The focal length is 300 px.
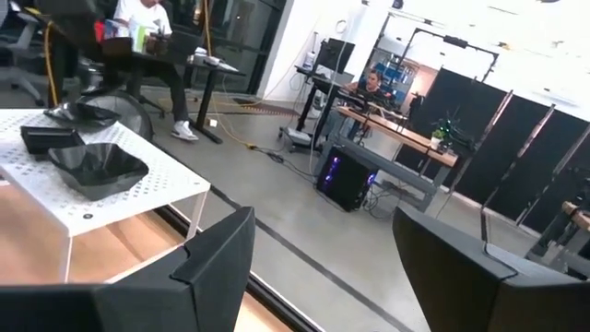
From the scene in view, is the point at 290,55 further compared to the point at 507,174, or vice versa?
the point at 290,55

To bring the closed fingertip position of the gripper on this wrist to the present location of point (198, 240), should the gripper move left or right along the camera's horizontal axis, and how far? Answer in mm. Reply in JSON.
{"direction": "left", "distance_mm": 37}

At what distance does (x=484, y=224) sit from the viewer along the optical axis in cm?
397.4

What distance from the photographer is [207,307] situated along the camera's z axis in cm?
6.5

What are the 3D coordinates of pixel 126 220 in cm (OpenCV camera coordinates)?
(-32.4, 10.2, 55.2)

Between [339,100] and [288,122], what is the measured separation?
157.0 centimetres

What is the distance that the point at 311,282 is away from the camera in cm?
184.5

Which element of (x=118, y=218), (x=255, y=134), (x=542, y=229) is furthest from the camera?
(x=542, y=229)

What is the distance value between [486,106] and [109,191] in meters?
4.982

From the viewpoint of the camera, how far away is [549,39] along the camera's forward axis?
3.981 metres

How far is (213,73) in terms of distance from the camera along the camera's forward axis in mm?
3088

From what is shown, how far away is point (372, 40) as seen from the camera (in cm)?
491.9

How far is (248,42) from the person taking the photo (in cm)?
495.6

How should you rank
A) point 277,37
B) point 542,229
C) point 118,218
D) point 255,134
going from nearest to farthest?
point 118,218
point 255,134
point 542,229
point 277,37

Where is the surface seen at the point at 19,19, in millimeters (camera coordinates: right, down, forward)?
(-2162, -1119, 2282)

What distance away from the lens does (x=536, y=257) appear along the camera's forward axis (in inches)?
112.69

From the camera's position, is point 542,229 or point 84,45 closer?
point 84,45

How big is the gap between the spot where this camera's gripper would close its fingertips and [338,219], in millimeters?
2673

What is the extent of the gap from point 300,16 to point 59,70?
3934mm

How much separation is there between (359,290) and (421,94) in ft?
10.641

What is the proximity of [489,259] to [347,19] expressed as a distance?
18.292 ft

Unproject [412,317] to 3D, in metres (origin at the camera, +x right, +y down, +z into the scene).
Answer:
(0.705, 0.962, 1.881)

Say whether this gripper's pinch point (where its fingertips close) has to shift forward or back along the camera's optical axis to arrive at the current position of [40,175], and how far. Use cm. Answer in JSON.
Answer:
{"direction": "forward", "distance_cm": 26.6}

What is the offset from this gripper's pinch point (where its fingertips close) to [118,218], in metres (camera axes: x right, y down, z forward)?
(-0.238, 0.047, 0.260)

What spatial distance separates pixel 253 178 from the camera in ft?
9.261

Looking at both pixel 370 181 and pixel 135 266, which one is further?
pixel 370 181

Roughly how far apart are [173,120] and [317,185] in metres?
1.756
